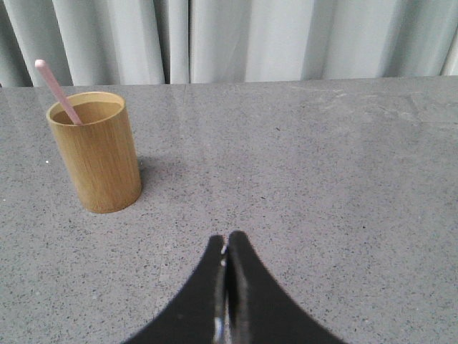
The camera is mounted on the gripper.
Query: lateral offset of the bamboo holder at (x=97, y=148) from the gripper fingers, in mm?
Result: That's 144 millimetres to the left.
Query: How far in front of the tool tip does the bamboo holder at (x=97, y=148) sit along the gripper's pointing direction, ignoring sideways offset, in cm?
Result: Around 26.4 centimetres to go.
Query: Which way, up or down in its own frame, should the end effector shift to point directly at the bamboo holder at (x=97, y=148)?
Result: Move the gripper down.
